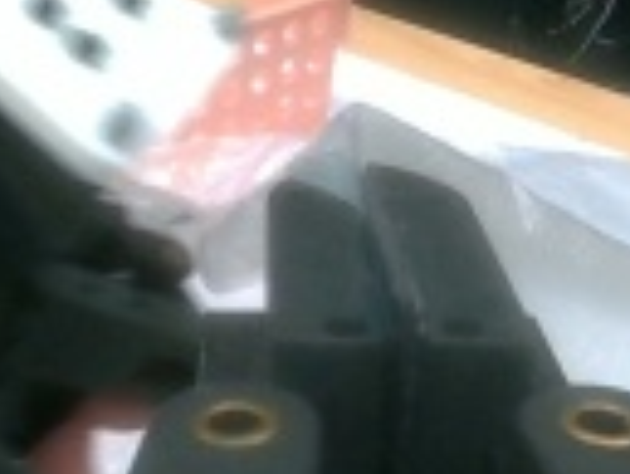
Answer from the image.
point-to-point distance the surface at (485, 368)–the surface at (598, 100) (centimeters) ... 50.1
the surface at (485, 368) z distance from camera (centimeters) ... 8.2
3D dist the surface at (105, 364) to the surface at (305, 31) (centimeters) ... 25.2
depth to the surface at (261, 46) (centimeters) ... 39.1
